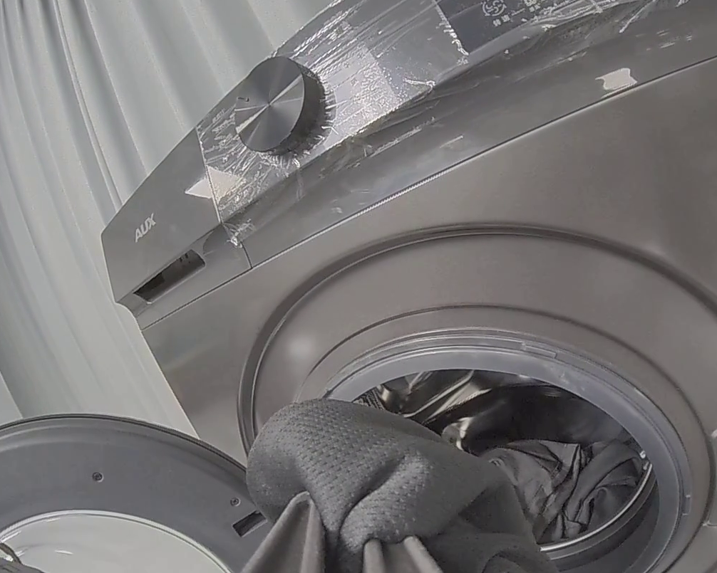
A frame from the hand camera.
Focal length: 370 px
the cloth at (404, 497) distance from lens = 2.9 inches
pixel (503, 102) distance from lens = 6.6 inches
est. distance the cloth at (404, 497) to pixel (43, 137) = 77.4 inches
